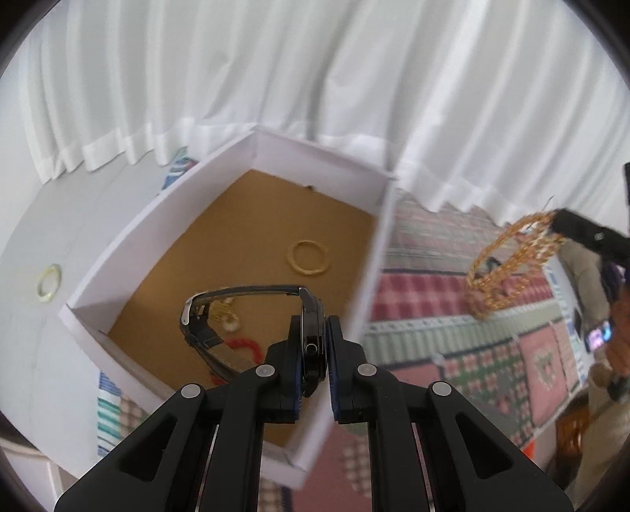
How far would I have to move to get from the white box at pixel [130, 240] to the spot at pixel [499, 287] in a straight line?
Around 71 centimeters, point to point.
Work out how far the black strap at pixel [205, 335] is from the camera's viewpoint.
Roughly 13 centimeters from the viewpoint.
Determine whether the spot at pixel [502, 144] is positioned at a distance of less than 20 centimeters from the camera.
No.
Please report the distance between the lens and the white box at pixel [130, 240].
The camera is 25 centimeters from the white box at pixel [130, 240].
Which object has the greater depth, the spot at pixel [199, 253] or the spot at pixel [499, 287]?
the spot at pixel [499, 287]
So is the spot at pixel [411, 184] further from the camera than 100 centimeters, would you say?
No.
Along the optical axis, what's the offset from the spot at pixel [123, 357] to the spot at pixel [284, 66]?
Close to 13 centimeters.
